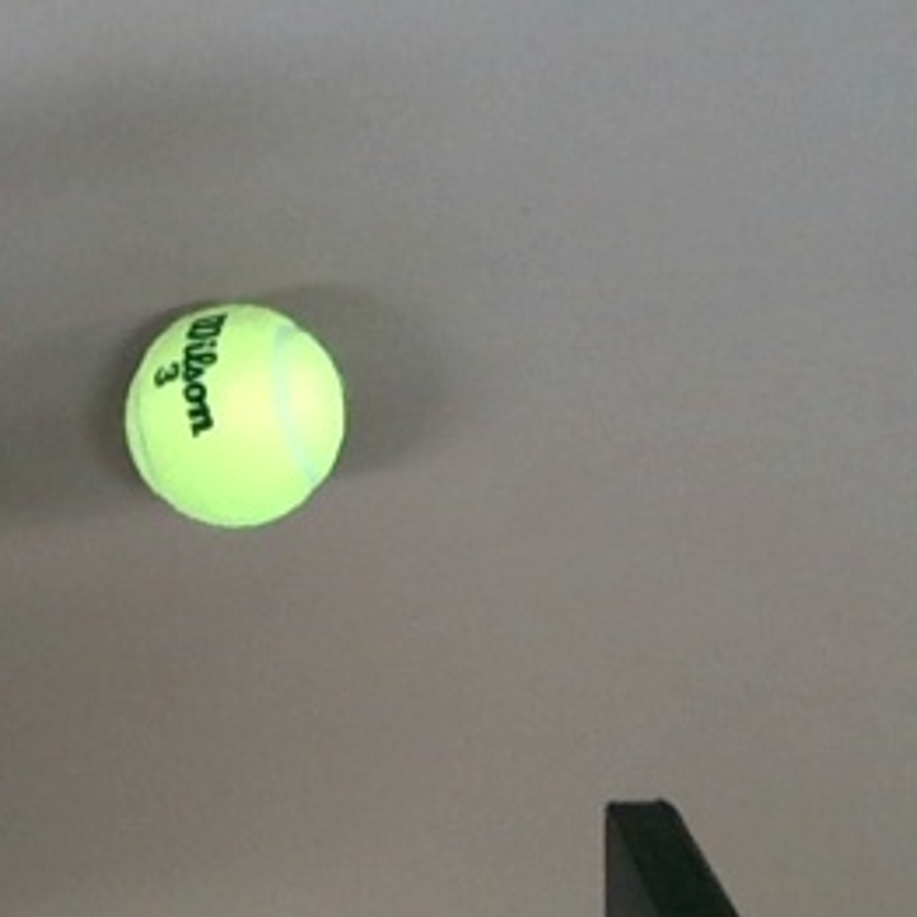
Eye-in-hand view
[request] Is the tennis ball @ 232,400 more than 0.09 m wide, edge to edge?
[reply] no
